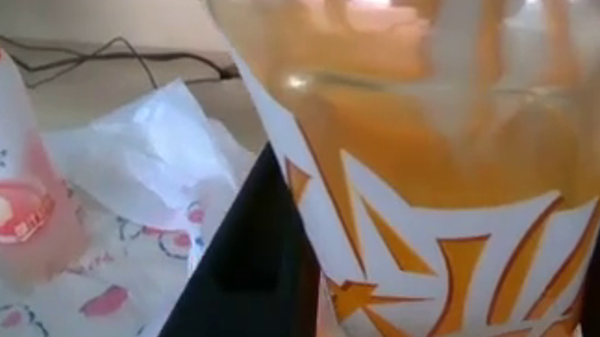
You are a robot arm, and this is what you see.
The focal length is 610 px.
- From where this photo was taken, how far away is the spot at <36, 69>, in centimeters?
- Around 81.0 cm.
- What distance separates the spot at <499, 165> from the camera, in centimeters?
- It's about 6.9 cm away.
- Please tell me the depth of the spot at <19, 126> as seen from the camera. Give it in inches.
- I'd say 17.0 in.
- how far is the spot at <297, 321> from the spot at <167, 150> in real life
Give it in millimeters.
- They're about 428 mm apart.
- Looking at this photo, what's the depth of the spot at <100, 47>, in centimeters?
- Roughly 83.7 cm.
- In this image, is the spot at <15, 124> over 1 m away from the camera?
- nope
